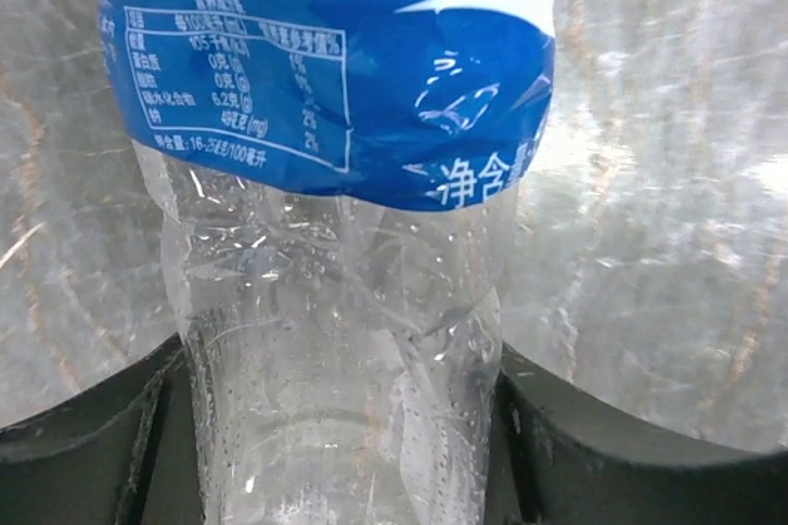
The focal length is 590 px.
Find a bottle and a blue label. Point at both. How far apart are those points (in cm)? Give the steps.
Bottle: at (339, 319), depth ≈ 9.7 cm
Blue label: at (318, 43), depth ≈ 6.1 cm
Difference in the image plane ≈ 3.3 cm
Depth difference = 9.7 − 6.1 = 3.6 cm
Distance = √(difference in the image plane² + depth difference²) = √(3.3² + 3.6²) = 4.9 cm
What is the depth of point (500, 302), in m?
0.182
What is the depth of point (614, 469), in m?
0.063
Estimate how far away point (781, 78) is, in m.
0.151
